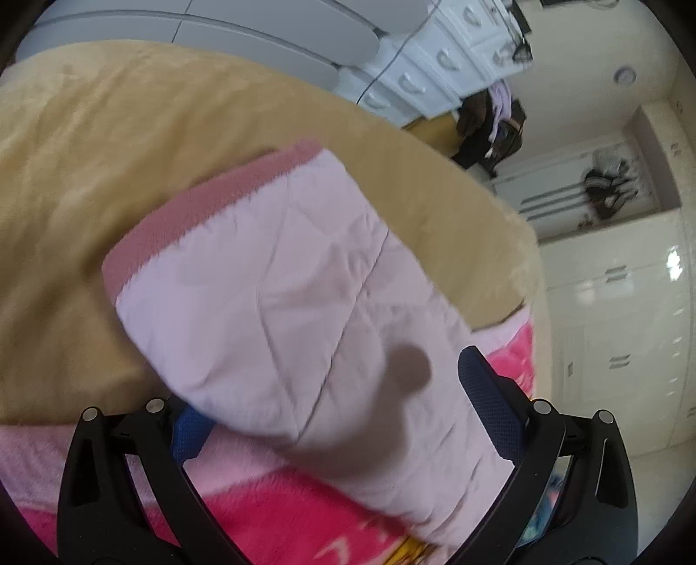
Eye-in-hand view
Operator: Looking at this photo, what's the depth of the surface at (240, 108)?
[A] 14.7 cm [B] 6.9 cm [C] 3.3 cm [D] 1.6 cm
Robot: A
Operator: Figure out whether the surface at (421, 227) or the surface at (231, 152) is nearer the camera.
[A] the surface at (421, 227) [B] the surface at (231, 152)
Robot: B
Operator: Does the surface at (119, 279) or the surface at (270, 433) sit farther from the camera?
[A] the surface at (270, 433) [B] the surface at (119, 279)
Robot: A
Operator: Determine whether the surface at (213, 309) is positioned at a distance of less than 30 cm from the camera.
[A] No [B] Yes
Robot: B
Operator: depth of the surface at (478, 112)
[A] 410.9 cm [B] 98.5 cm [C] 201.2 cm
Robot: B
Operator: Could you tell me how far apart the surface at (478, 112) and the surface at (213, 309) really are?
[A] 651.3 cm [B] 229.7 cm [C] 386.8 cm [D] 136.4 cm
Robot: D
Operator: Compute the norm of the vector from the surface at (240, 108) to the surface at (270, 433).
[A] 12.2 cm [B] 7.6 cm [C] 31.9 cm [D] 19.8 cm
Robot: D
